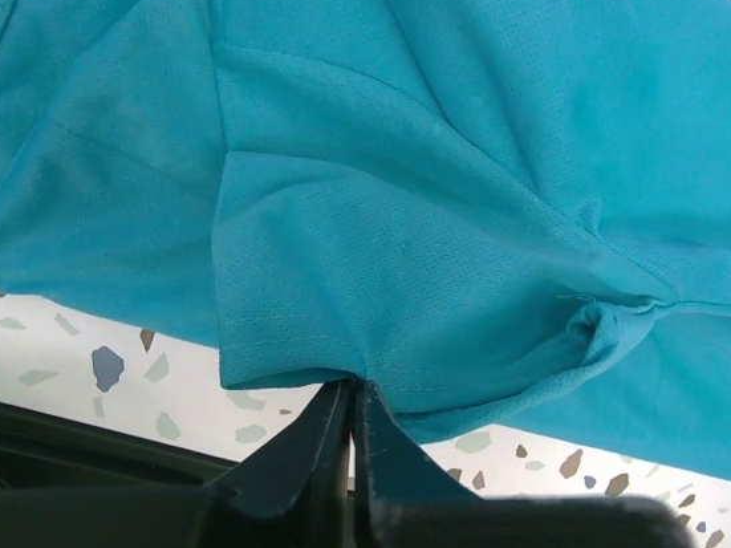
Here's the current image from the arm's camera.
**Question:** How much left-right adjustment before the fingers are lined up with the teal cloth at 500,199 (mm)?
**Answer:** right: 54

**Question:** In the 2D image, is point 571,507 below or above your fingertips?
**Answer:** below

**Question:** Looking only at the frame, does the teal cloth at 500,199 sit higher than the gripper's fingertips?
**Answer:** yes

